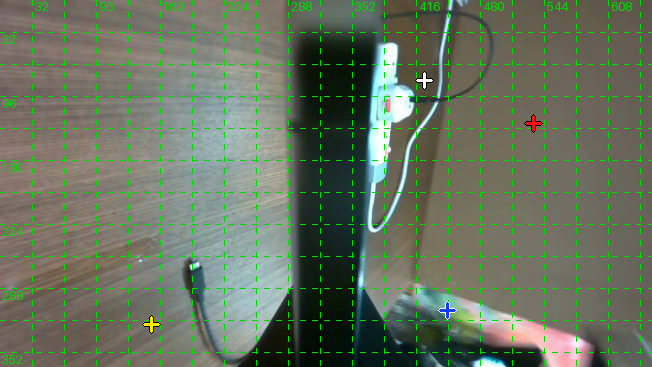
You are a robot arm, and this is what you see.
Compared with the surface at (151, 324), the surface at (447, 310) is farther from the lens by 81.4 inches.
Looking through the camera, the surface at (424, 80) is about 26.1 inches away.
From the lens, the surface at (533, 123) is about 28.3 inches away.
